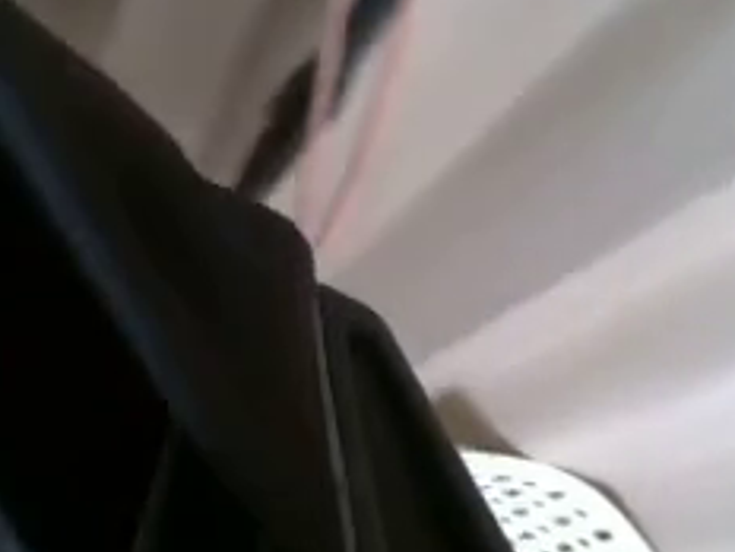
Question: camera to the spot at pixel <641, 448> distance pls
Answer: Relative to the camera, the spot at pixel <641, 448> sits at a depth of 105.1 cm.

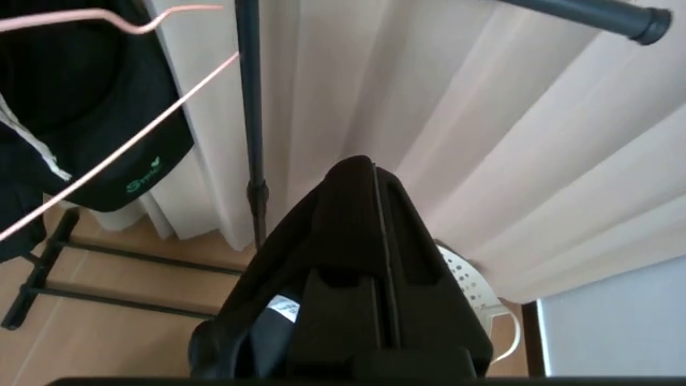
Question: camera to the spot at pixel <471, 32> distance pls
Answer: Relative to the camera, the spot at pixel <471, 32> sits at a depth of 45.3 cm.

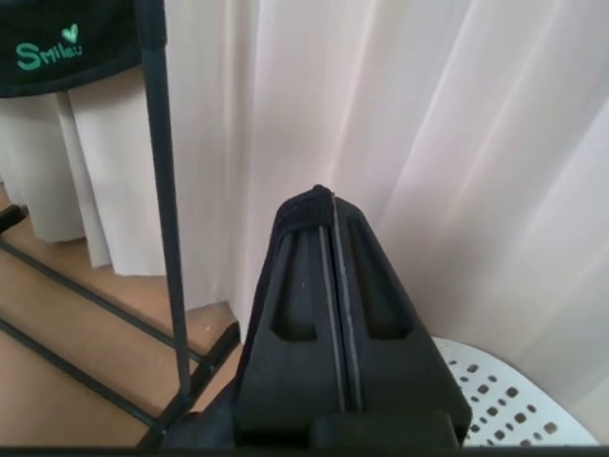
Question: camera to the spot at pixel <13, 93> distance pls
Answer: Relative to the camera, the spot at pixel <13, 93> sits at a depth of 57.9 cm.

